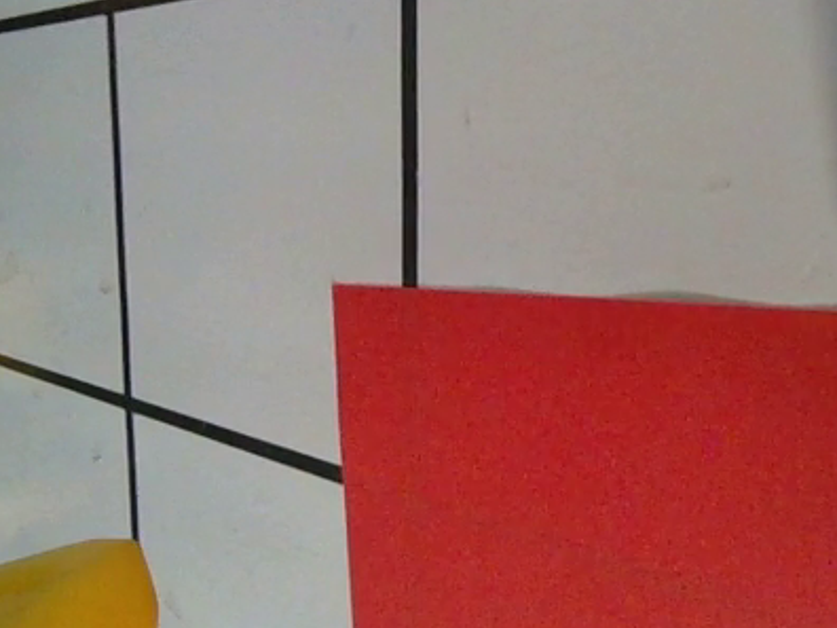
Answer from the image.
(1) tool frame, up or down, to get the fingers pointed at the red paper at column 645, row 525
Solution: You'd move down.
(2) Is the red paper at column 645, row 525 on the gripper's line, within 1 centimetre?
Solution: no
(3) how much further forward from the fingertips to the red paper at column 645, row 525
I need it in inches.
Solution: 1.2 inches along the approach axis.
